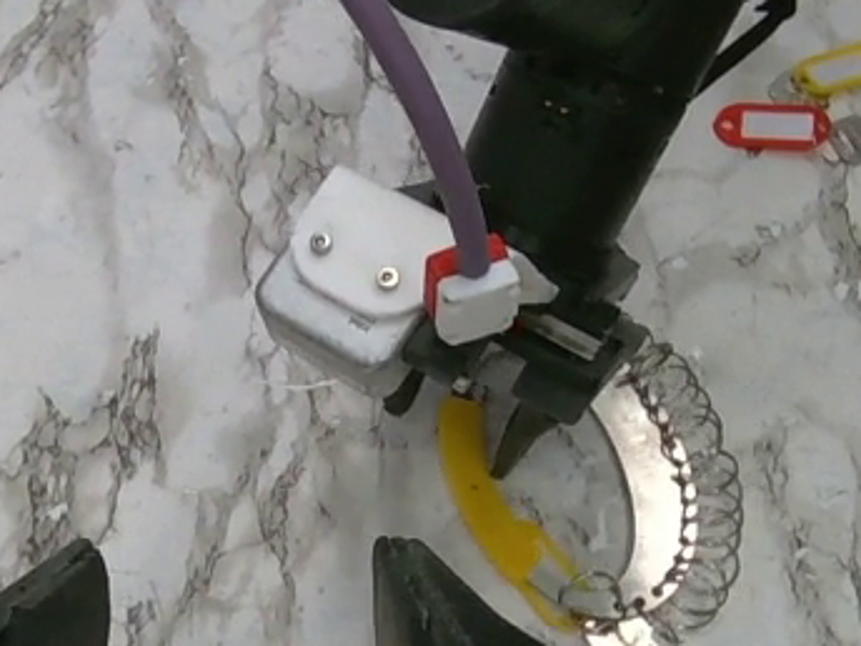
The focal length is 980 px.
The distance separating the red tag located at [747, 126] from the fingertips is 39.8 cm.
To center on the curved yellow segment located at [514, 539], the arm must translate right.
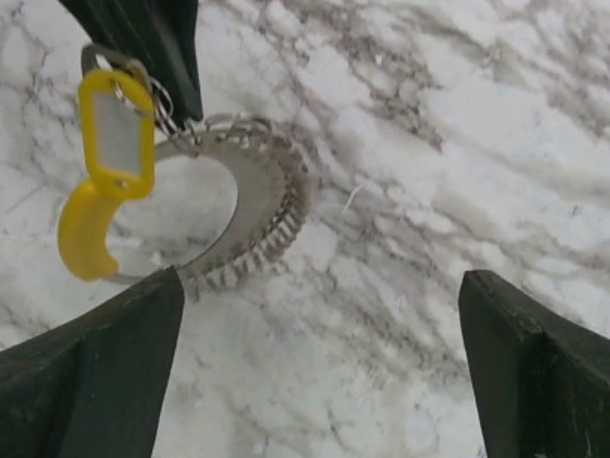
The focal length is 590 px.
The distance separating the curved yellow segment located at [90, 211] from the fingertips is 9.3 cm.
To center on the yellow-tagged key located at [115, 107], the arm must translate left.
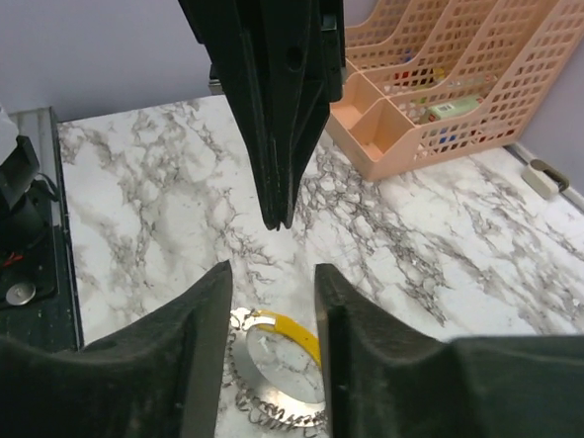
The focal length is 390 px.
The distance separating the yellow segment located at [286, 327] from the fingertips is 29.8 cm.
